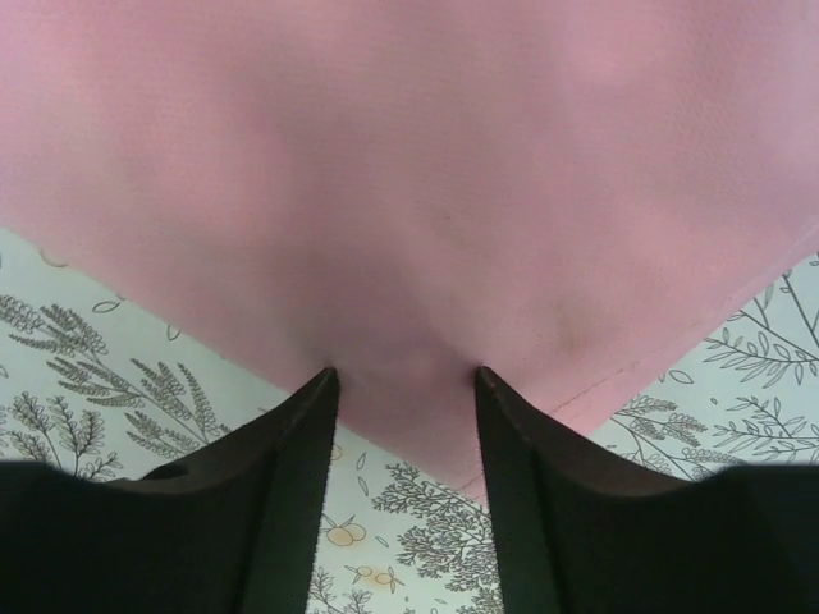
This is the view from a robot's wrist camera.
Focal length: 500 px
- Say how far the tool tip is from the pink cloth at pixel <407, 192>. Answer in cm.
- 5.5 centimeters
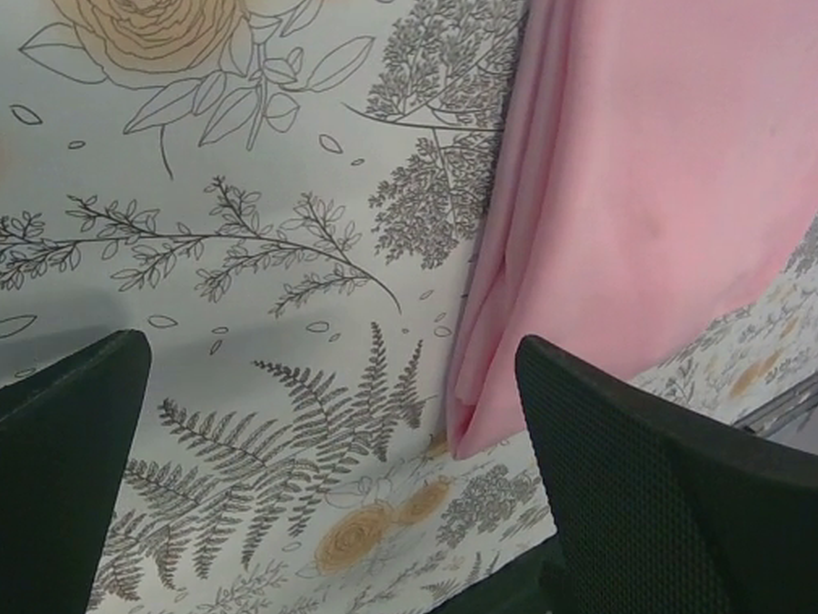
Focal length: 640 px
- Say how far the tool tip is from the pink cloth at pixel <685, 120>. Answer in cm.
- 15.7 centimeters
